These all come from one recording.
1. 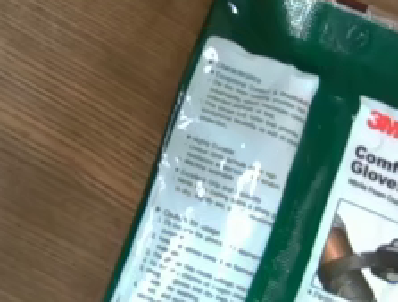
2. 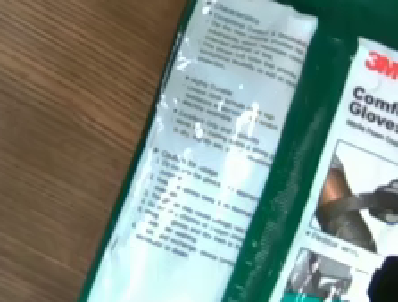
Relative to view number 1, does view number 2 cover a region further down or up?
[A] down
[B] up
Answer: A
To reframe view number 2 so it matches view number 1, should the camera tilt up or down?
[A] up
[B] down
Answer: A
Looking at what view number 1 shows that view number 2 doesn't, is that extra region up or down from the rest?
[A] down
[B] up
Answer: B
